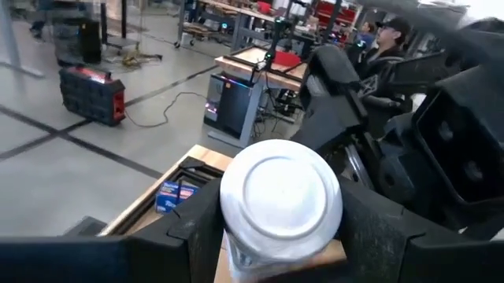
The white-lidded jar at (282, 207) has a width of 4.2 cm.
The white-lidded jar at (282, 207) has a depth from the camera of 8.7 cm.
